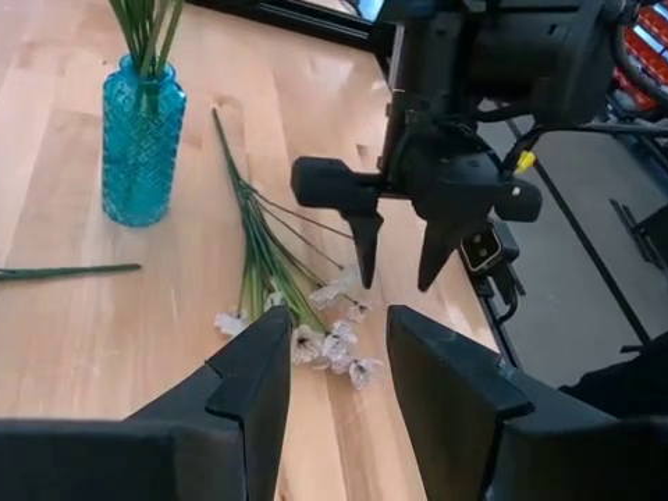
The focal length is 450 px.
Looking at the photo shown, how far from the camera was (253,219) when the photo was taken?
0.413m

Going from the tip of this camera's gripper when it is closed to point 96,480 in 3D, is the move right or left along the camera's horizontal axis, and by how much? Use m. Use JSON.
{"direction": "left", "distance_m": 0.020}

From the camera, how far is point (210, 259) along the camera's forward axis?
377 millimetres

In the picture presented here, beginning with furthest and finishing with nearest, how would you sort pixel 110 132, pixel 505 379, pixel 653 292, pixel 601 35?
pixel 653 292, pixel 110 132, pixel 601 35, pixel 505 379

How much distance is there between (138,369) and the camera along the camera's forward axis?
297 mm

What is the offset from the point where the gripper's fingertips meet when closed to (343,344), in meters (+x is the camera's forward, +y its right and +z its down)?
(0.237, 0.005, 0.052)

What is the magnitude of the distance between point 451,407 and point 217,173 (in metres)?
0.407

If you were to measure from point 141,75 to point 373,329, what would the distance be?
270mm

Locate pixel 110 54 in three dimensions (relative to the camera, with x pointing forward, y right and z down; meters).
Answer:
(0.494, -0.255, -0.223)

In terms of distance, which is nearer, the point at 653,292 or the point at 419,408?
the point at 419,408

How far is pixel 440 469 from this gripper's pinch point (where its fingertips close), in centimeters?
4.0

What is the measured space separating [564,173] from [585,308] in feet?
3.411

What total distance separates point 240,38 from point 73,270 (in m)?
0.445

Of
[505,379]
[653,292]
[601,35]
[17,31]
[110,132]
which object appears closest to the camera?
[505,379]

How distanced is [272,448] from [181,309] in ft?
0.917

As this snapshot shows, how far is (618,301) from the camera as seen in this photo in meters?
2.128

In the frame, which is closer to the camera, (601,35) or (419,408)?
(419,408)

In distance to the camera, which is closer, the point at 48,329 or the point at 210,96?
the point at 48,329

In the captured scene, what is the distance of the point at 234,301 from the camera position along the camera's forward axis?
36.1 centimetres

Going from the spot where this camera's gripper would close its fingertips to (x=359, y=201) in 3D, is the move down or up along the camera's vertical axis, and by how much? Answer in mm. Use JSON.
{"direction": "up", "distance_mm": 57}

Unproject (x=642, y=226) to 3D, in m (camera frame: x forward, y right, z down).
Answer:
(2.505, 1.622, -0.128)

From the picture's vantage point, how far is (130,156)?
0.312 meters

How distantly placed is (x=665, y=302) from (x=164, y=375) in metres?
2.590

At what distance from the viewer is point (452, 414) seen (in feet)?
0.239

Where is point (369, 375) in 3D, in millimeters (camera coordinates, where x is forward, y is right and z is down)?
(359, 27, 99)

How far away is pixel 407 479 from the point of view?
1.073 ft

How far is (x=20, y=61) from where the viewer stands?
433 mm
